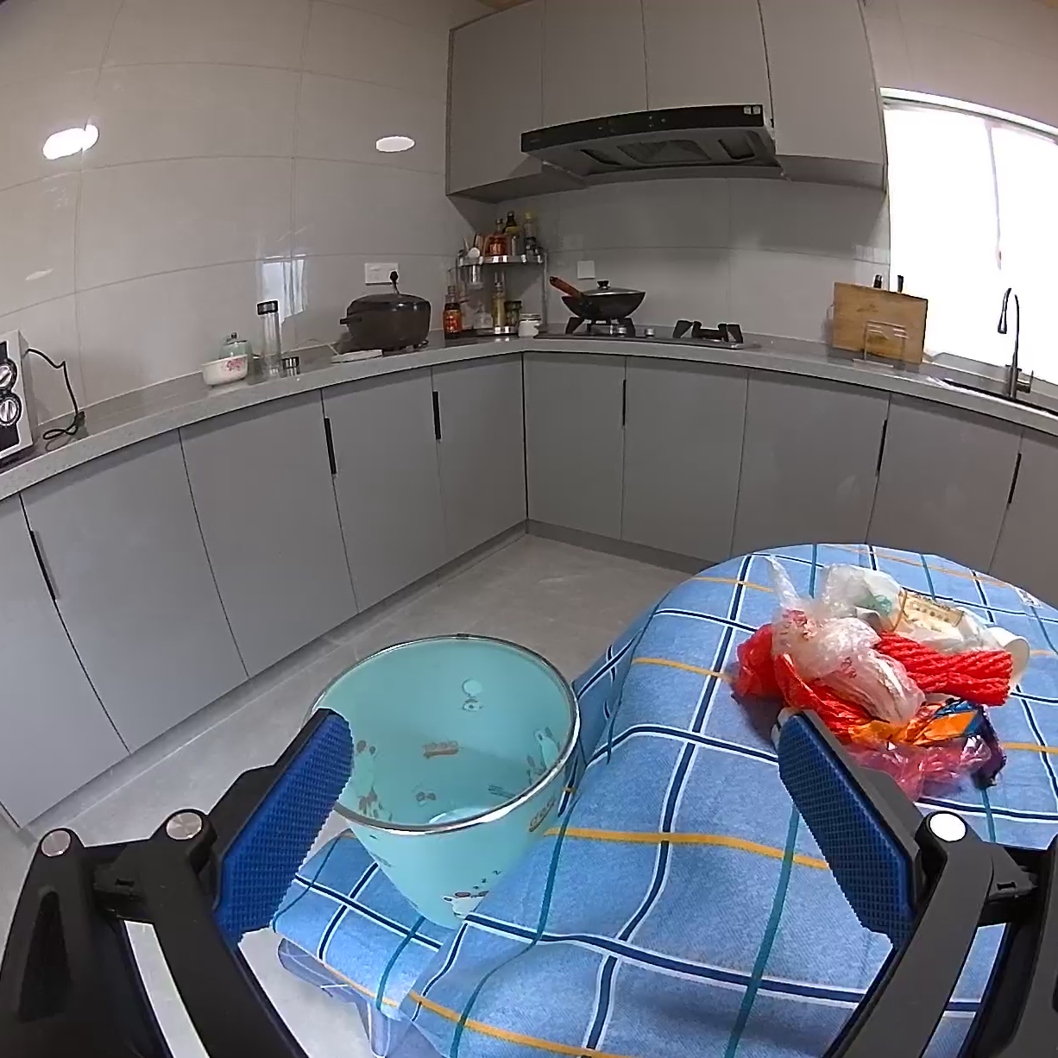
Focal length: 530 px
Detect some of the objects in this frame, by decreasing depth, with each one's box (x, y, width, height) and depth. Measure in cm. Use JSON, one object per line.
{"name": "black wok", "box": [550, 277, 96, 44], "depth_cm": 175.5}
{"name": "black rice cooker", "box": [340, 273, 91, 78], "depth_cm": 153.7}
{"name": "wooden cutting board", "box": [831, 282, 97, 81], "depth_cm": 151.0}
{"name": "black range hood", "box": [521, 104, 260, 77], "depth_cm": 133.5}
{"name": "light blue trash can", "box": [317, 634, 262, 293], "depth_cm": 53.0}
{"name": "clear plastic bag", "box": [767, 557, 157, 168], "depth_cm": 29.9}

